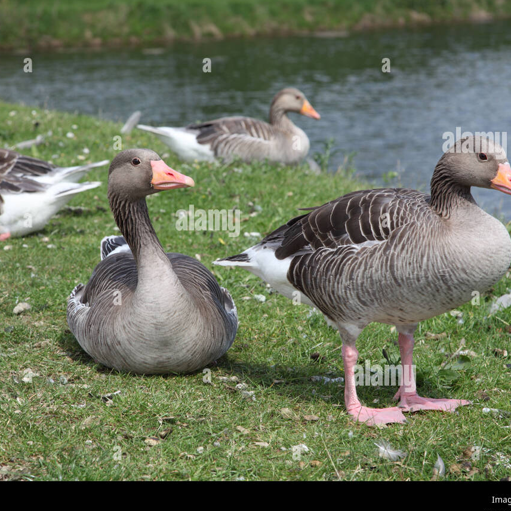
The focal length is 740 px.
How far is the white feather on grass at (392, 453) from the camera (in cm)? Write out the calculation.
Edges: (375, 443), (403, 459)
True size ≈ 20.1 cm
Size in the image = √((403 - 375)² + (459 - 443)²) = 32 px
Depth = focal length · true size / size in the image = 740 · 20.1 / 32 = 464.8 cm
